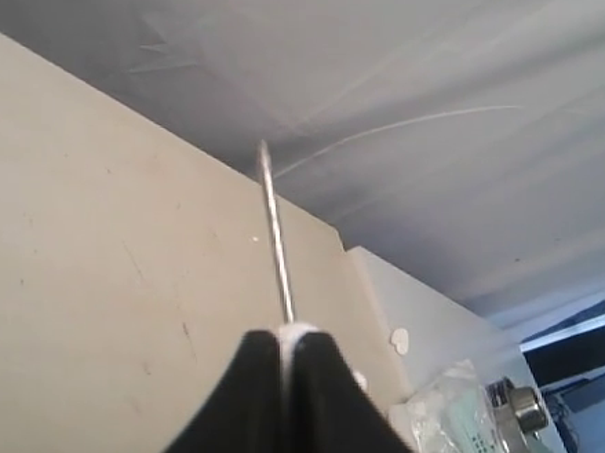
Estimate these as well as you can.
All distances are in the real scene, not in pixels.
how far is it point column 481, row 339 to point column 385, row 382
90.6cm

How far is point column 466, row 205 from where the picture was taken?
121.4cm

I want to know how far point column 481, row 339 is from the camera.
163.6cm

